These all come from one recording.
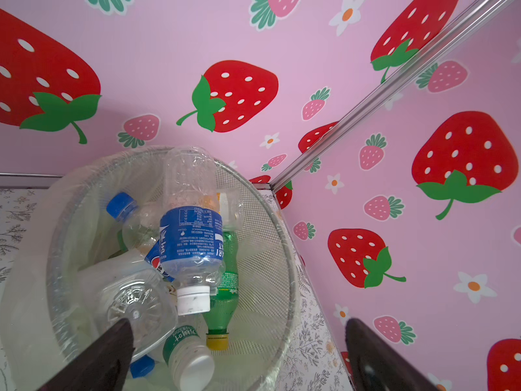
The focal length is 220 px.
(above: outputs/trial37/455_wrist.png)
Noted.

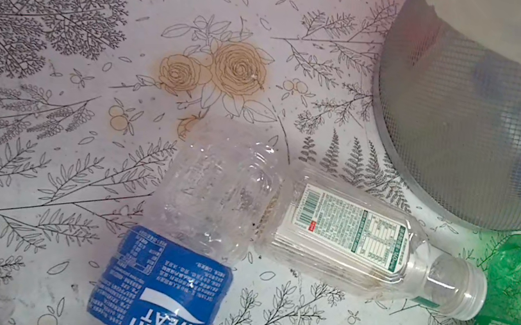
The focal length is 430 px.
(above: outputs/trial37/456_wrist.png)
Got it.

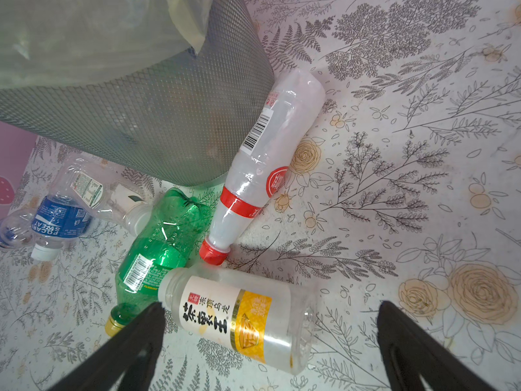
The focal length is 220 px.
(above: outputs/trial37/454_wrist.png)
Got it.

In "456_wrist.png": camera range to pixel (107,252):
30.0 centimetres
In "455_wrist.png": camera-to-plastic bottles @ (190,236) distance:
20.5 centimetres
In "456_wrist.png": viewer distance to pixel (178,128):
32.6 centimetres
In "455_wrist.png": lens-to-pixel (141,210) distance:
25.9 centimetres
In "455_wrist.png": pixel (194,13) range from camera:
30.9 centimetres
